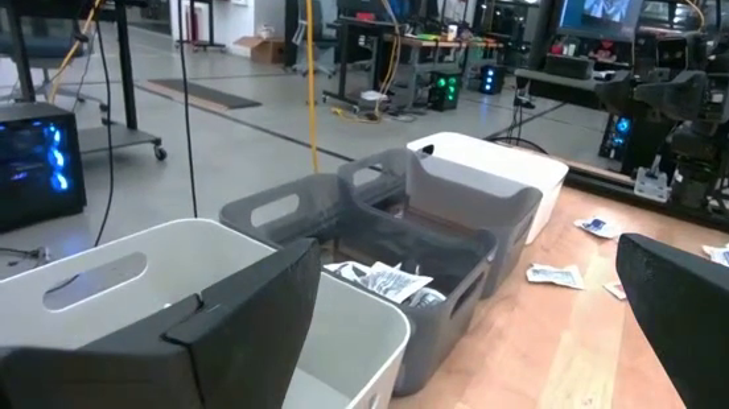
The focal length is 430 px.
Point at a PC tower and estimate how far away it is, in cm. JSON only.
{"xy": [42, 184], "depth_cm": 172.5}
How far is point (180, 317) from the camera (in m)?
0.066
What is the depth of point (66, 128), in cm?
175.1
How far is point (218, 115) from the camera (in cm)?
331.9
